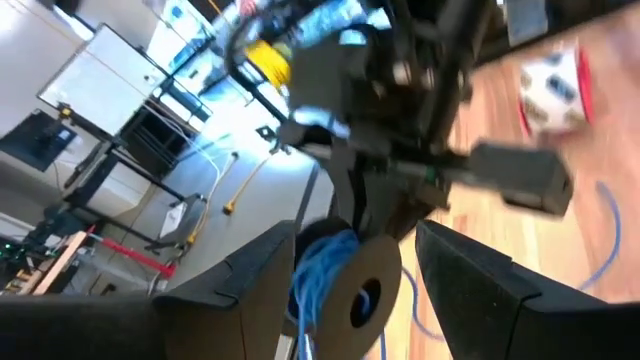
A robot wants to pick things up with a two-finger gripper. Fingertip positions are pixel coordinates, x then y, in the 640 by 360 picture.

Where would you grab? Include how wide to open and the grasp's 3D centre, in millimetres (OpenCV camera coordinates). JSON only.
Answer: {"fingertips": [[512, 106], [603, 74]], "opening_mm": 81, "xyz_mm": [248, -98, 343]}

